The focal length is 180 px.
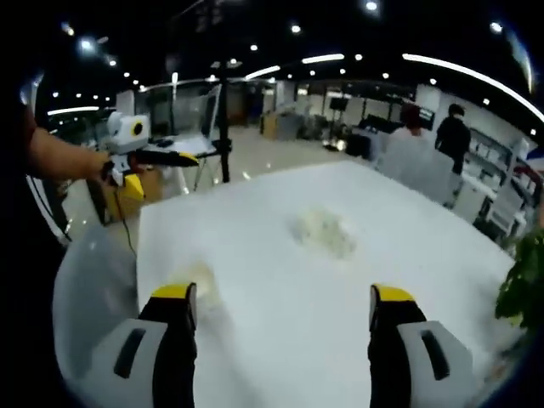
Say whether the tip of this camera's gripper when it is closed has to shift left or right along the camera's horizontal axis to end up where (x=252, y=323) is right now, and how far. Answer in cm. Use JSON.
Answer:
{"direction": "left", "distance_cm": 5.8}

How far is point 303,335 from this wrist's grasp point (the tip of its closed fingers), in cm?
19.5

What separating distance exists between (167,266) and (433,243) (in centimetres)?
77.4

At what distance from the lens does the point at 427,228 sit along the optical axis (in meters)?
0.51

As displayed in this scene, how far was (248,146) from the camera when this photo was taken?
15.391ft

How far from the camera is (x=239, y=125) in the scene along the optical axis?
19.521ft

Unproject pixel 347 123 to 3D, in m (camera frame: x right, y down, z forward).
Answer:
(2.145, -2.668, 5.079)

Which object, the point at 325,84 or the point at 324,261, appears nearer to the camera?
the point at 324,261

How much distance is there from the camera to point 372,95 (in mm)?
4207

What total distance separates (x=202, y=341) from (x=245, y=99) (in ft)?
21.81

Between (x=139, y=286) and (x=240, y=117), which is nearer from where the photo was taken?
(x=139, y=286)

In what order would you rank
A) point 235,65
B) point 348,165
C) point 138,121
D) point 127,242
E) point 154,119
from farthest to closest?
1. point 154,119
2. point 235,65
3. point 127,242
4. point 348,165
5. point 138,121

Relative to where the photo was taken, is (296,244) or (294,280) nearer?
(294,280)

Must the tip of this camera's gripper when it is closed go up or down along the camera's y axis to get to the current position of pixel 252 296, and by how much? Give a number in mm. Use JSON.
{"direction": "down", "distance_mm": 112}

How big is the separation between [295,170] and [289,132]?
16.251ft

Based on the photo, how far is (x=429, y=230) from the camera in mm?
491

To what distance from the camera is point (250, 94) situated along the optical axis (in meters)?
5.32

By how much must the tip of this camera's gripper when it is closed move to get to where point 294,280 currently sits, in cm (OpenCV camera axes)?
(1.7, 9.4, 21.7)

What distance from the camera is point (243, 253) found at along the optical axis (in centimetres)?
40.0

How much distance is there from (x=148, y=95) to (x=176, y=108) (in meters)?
1.38

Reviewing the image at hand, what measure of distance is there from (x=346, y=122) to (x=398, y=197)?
17.560 feet

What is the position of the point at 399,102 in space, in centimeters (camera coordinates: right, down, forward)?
(353.0, -308.3, 378.7)

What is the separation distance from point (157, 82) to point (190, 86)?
1407 millimetres

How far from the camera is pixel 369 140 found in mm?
3700

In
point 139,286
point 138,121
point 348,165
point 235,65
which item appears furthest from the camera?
point 235,65

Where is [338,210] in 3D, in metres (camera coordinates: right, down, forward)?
(0.194, 0.012, 0.579)

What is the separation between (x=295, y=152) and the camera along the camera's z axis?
4.33m
